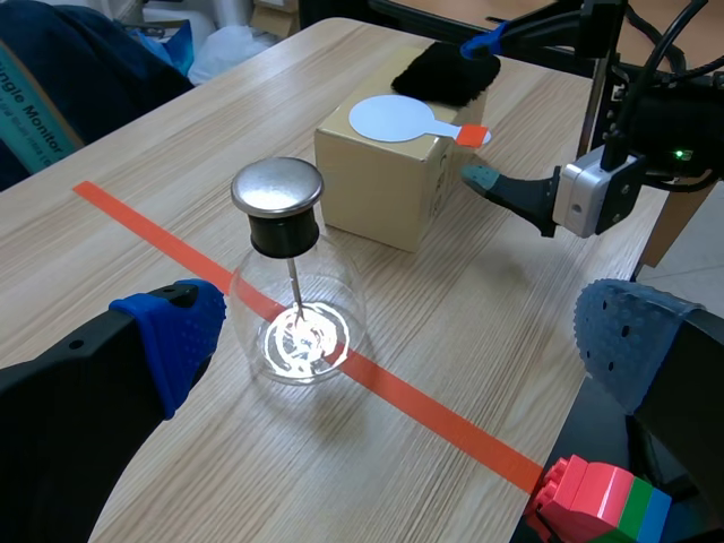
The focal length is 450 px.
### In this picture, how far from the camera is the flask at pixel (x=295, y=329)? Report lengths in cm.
28.9 centimeters

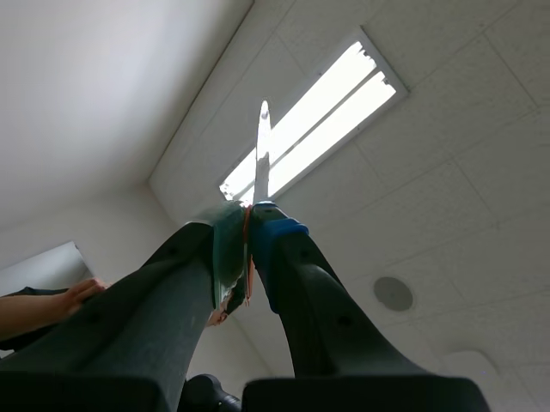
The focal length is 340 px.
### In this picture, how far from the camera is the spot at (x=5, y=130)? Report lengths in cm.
128.5 centimeters

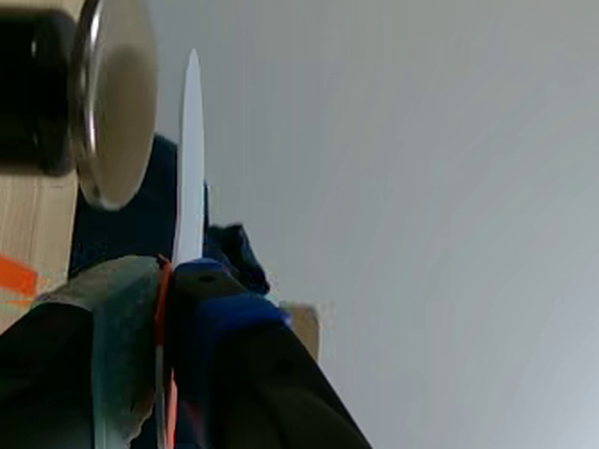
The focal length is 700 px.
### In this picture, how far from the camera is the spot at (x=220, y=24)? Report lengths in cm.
90.5 centimeters

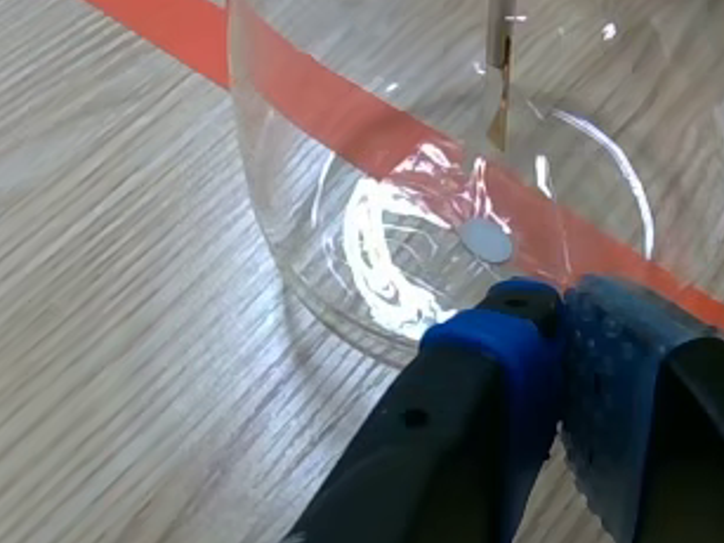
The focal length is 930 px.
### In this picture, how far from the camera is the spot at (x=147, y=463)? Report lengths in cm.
18.2 centimeters

